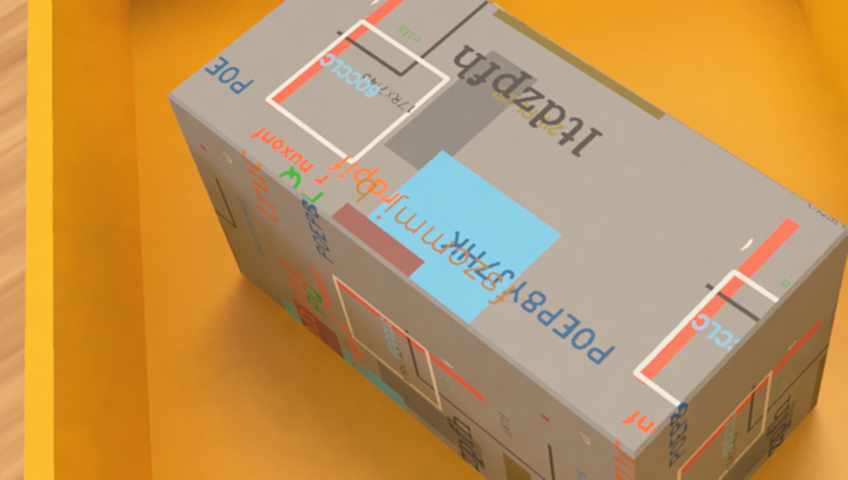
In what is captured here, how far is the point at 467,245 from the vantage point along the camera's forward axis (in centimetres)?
29.0

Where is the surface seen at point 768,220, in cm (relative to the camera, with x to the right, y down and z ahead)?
(6.7, -0.4, 28.5)

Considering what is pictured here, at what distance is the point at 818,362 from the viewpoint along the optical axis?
32.0 cm

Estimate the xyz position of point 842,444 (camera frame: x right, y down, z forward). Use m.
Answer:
(0.095, 0.047, 0.336)

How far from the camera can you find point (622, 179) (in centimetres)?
29.4

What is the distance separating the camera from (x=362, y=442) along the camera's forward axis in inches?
13.82

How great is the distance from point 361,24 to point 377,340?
0.232 ft

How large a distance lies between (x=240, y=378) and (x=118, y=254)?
43 millimetres

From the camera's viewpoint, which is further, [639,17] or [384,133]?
[639,17]

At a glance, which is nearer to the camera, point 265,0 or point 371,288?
point 371,288

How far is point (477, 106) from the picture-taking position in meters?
0.309

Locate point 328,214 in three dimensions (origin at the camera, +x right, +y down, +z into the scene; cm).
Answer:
(-1.9, -0.5, 29.9)

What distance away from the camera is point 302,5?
33.2 centimetres

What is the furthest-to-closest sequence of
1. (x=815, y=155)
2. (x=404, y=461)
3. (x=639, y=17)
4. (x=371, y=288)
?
(x=639, y=17) > (x=815, y=155) > (x=404, y=461) > (x=371, y=288)

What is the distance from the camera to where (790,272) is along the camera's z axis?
27.8 cm

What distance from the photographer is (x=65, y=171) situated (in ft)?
1.073

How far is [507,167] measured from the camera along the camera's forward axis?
0.300 metres

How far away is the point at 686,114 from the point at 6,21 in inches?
8.20

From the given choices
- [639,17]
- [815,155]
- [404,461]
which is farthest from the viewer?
[639,17]

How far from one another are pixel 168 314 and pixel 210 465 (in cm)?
4.6

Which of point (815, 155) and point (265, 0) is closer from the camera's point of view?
point (815, 155)

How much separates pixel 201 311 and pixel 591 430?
0.142 meters

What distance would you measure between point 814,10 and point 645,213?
13.4 centimetres
